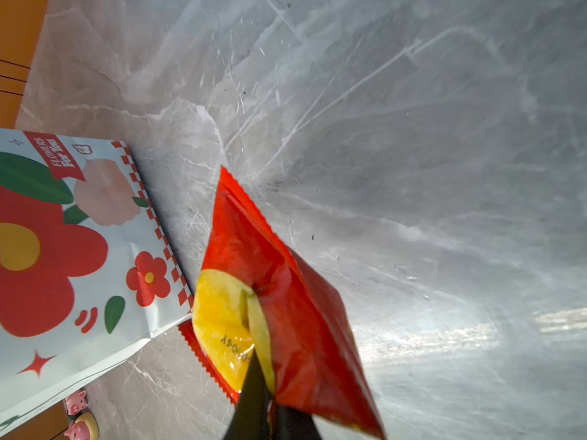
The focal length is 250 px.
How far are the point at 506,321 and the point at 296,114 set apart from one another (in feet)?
0.558

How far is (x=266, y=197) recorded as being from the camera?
0.204m

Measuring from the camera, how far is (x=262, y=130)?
19.6 centimetres

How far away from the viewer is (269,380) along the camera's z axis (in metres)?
0.067

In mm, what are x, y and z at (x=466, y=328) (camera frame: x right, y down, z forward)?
(98, 58, 153)

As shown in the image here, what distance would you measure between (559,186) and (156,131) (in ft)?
1.035

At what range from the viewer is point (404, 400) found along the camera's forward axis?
0.175m

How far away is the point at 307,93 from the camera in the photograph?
0.176 meters

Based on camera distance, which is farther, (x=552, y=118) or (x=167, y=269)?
(x=167, y=269)

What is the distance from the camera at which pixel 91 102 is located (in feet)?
1.041

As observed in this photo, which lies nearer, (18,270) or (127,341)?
(18,270)

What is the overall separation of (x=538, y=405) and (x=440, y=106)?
6.15 inches

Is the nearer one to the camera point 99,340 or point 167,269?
point 99,340

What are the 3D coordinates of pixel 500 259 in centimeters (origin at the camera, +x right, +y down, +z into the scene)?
(10.8, 1.9, 14.1)

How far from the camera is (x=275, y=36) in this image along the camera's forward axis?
0.181 metres

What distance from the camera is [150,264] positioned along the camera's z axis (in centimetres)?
22.1

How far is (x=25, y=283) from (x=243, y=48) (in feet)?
0.720
